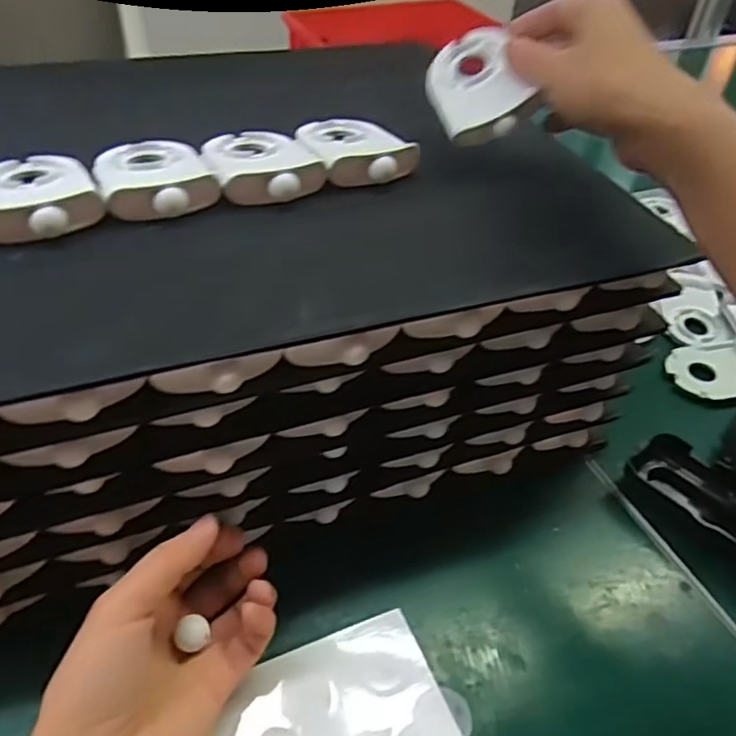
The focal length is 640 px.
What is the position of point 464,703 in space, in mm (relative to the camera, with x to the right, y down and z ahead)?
(49, 170, 326)

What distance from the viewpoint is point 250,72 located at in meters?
0.540

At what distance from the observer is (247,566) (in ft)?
1.081

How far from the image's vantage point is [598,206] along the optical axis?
0.372 meters

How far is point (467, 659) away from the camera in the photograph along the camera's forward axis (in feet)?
1.124

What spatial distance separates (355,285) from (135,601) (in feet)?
0.552

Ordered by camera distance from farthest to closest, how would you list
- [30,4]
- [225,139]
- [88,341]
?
1. [30,4]
2. [225,139]
3. [88,341]

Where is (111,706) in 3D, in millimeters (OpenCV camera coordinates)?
(-101, 134, 254)

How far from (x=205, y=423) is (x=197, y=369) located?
32 millimetres

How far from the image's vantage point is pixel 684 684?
1.130 feet

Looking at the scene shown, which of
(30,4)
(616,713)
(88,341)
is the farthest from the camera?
(30,4)

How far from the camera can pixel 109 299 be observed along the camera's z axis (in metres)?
0.293

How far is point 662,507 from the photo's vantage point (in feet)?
1.328

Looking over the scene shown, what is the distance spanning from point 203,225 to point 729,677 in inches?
14.58

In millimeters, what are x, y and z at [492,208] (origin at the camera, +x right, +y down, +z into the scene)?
(71, -91, 367)

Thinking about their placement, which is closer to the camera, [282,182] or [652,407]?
[282,182]

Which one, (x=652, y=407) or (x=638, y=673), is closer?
(x=638, y=673)

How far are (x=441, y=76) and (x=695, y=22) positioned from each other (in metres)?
1.218

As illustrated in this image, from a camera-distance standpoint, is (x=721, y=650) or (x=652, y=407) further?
(x=652, y=407)

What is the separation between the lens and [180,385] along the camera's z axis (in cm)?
27.9

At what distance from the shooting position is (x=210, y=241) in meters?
0.326

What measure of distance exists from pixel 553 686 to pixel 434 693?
6.4 cm

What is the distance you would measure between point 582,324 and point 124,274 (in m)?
0.251
